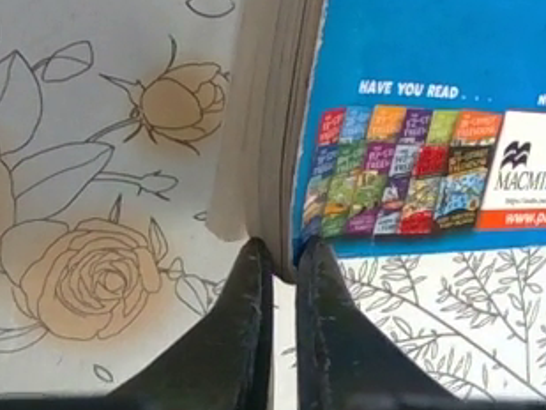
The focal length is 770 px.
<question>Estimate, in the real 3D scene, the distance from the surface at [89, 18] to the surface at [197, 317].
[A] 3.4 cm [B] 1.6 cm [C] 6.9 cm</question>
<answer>C</answer>
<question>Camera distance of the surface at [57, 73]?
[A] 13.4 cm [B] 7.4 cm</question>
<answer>A</answer>
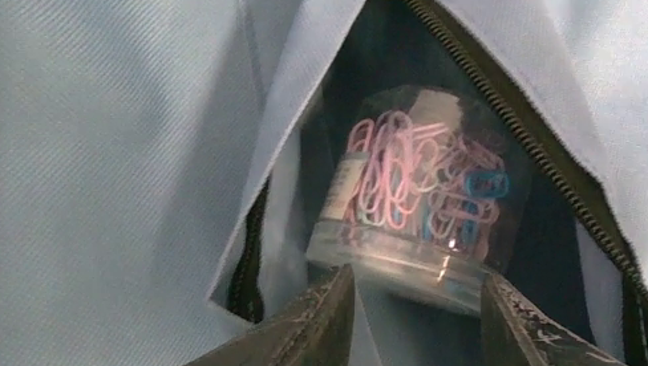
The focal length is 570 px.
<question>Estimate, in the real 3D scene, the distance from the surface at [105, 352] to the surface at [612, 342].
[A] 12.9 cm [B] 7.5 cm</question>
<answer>A</answer>
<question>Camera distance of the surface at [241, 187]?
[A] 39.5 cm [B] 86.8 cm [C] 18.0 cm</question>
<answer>C</answer>
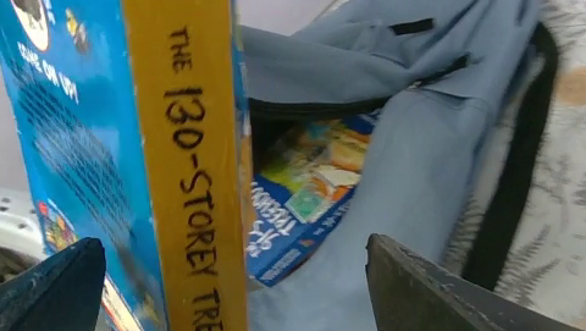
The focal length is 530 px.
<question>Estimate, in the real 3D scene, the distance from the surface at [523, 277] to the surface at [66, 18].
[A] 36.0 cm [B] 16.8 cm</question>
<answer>A</answer>
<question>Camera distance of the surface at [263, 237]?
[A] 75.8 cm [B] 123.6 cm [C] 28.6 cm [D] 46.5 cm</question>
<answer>D</answer>
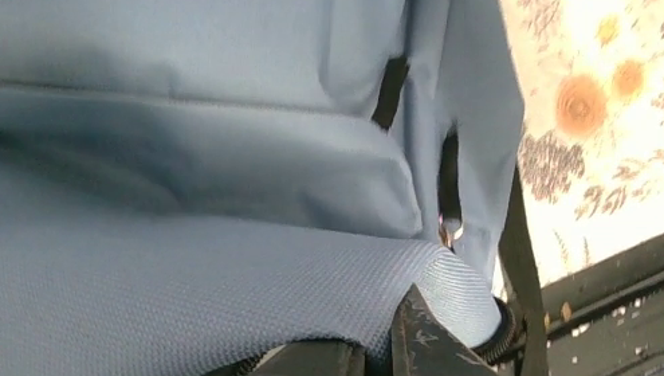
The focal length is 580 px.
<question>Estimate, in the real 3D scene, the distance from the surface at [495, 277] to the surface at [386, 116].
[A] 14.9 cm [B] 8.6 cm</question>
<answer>A</answer>
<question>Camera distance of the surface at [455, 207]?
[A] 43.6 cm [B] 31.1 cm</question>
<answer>B</answer>
